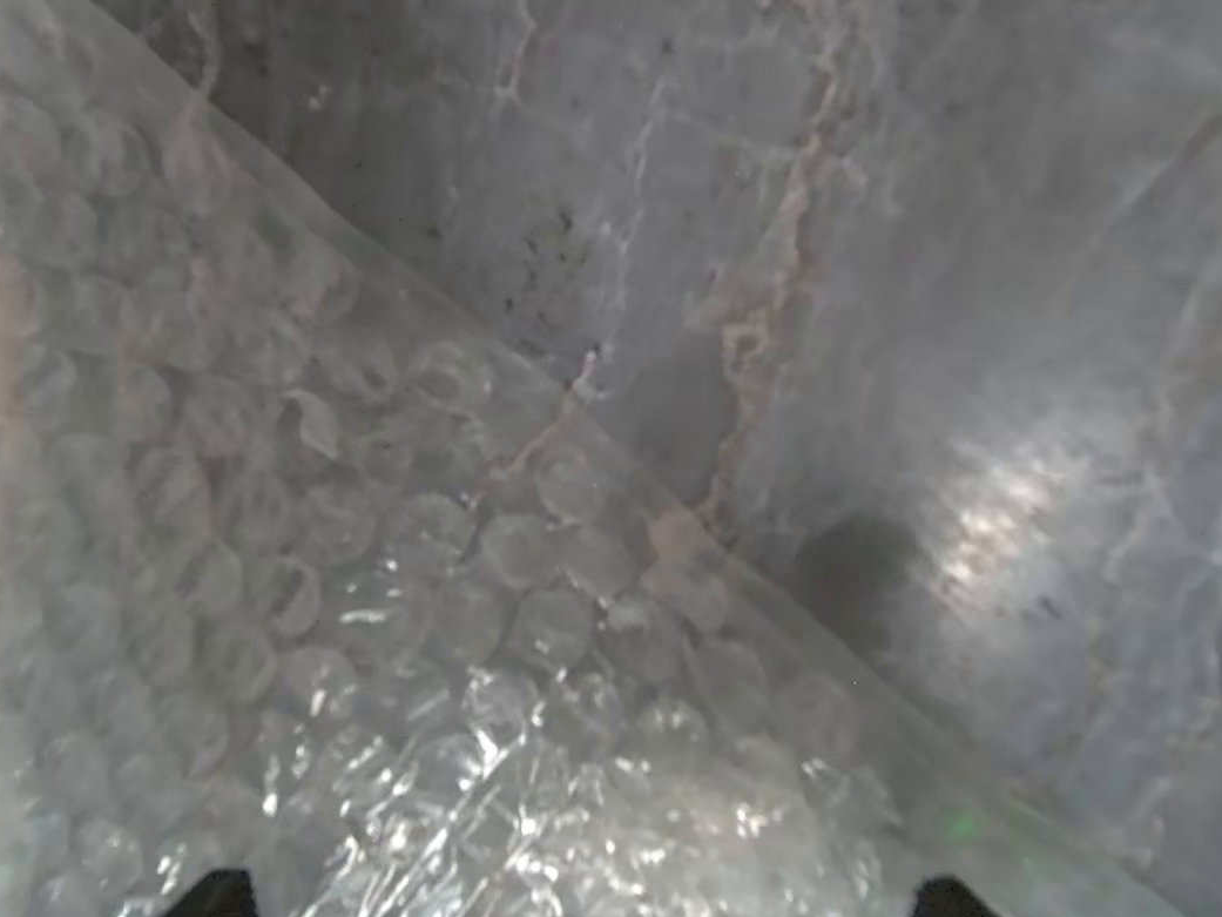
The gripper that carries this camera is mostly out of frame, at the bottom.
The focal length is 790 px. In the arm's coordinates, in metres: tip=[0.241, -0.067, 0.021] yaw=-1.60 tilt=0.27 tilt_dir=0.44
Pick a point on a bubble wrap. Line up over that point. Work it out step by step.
Bubble wrap: at (66, 555)
Where the gripper would land: (619, 836)
Gap right in the picture ≈ -0.076 m
Gap up in the picture ≈ 0.035 m
Picture right, in the arm's axes = (cos(yaw), sin(yaw)) = (cos(-1.60), sin(-1.60)) = (-0.029, -1.000)
Picture up, in the arm's axes = (-sin(yaw), cos(yaw)) = (1.000, -0.029)
Move = gap right × picture right + gap up × picture up = -0.076 × (-0.029, -1.000) + 0.035 × (1.000, -0.029) = (0.037, 0.075) m
New position = tip + move = (0.241, -0.067) + (0.037, 0.075) = (0.278, 0.008) m
Distance to move = √(0.037² + 0.075²) = 0.084 m
Already lined up (within 0.02 m)? 0.084 ≥ 0.02, so no
